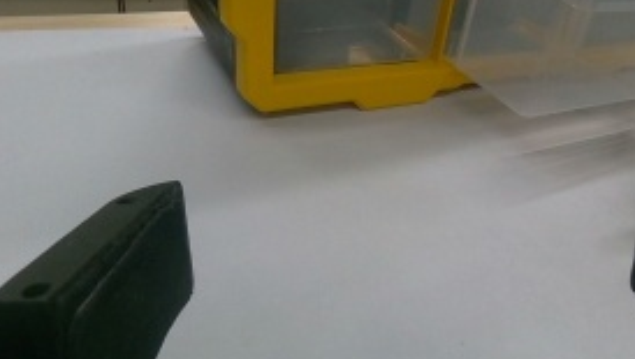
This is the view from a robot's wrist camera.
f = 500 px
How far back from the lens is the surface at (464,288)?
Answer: 0.204 meters
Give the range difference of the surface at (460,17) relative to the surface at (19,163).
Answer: 0.063 meters
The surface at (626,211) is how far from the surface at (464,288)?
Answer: 0.120 meters
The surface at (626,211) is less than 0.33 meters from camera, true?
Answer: yep
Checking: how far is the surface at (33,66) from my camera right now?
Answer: 0.334 meters
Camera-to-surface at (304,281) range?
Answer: 0.202 meters
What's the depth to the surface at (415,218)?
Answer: 0.238 meters
